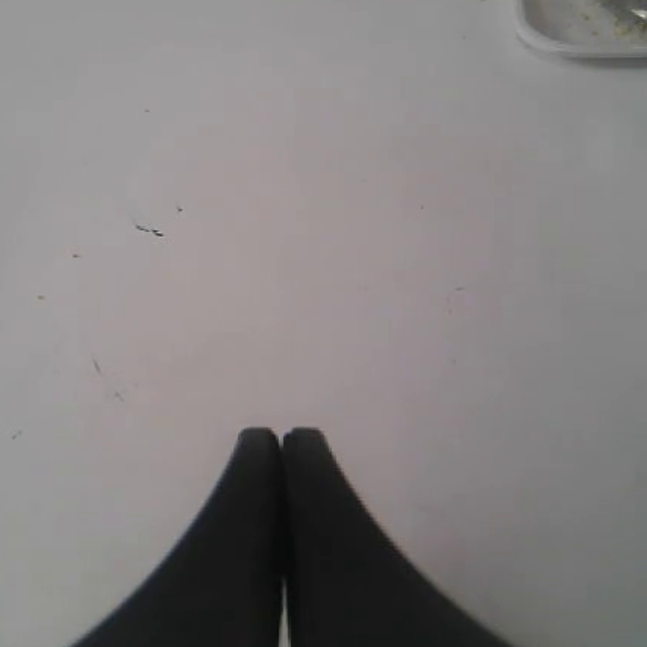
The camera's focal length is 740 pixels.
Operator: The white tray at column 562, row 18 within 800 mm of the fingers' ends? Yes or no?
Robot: Yes
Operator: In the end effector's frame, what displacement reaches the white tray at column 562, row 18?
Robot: Right: 150 mm; up: 64 mm; forward: 310 mm
